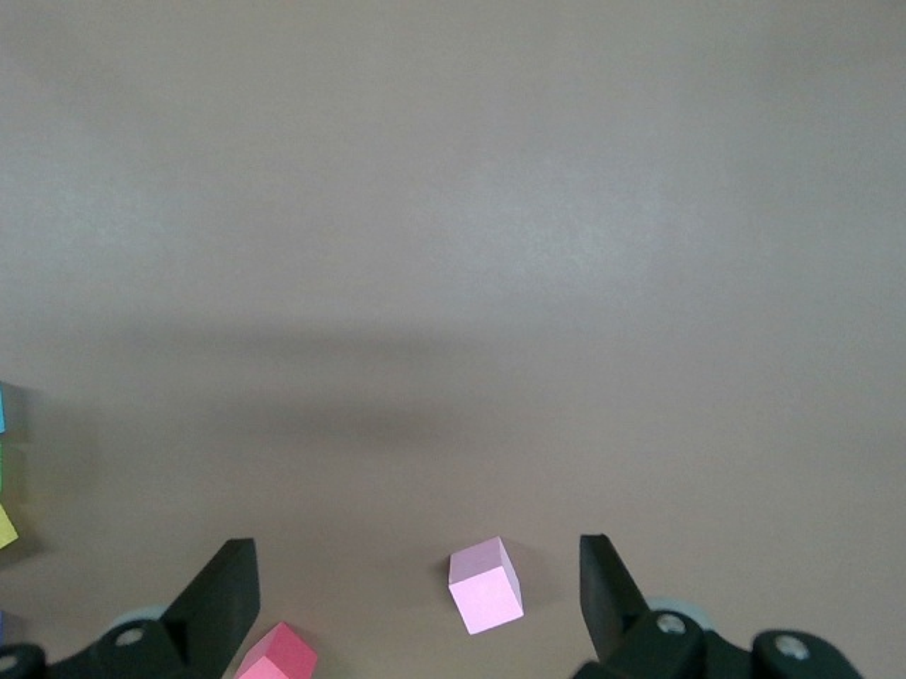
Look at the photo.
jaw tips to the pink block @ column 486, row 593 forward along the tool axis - 36.4 centimetres
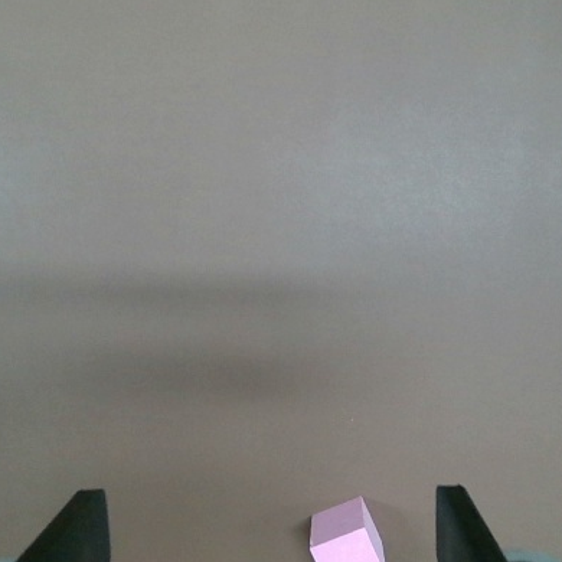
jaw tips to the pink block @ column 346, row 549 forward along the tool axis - 35.6 centimetres
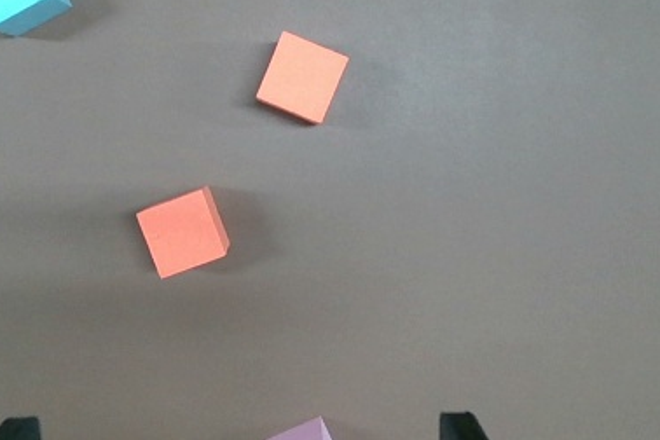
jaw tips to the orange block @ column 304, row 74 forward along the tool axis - 40.7 centimetres
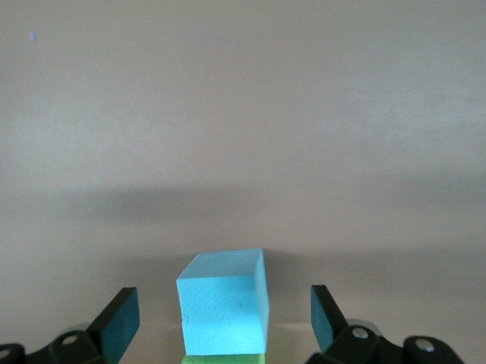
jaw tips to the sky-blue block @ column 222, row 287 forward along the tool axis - 4.2 centimetres
